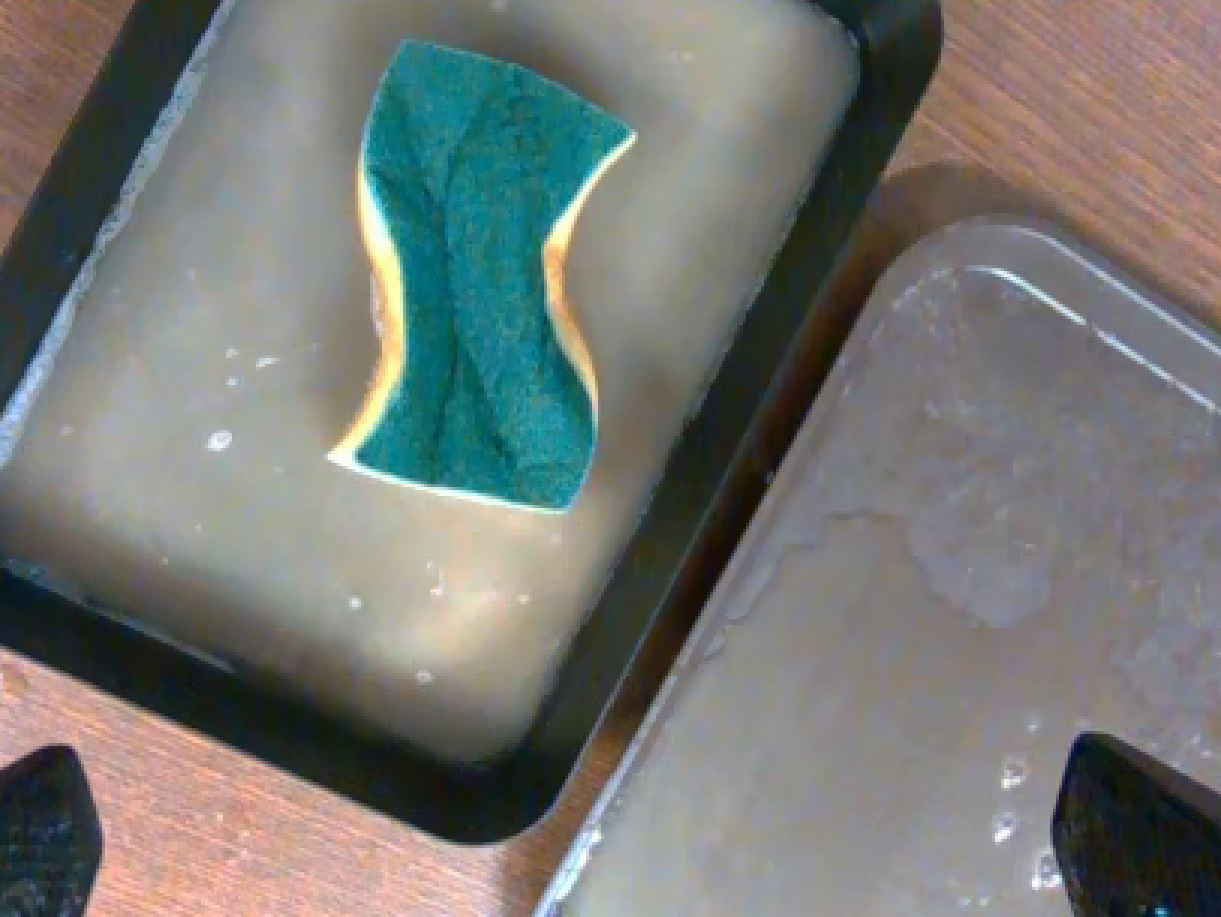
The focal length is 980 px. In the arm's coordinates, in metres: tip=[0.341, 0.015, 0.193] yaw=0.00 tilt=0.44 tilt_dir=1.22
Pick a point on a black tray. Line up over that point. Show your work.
Black tray: at (651, 554)
Where the gripper would land: (469, 533)
Offset right in the image ≈ 0.053 m
Offset up in the image ≈ -0.006 m
Image right, in the arm's axes = (cos(yaw), sin(yaw)) = (cos(0.00), sin(0.00)) = (1.000, 0.000)
Image up, in the arm's axes = (-sin(yaw), cos(yaw)) = (0.000, 1.000)
Move = offset right × image right + offset up × image up = 0.053 × (1.000, 0.000) + (-0.006) × (0.000, 1.000) = (0.053, -0.006) m
Goal = tip + move = (0.341, 0.015) + (0.053, -0.006) = (0.394, 0.009) m
Length of the move = √(0.053² + (-0.006)²) = 0.053 m
Lined up before moving (within 0.02 m)? 0.053 ≥ 0.02, so no
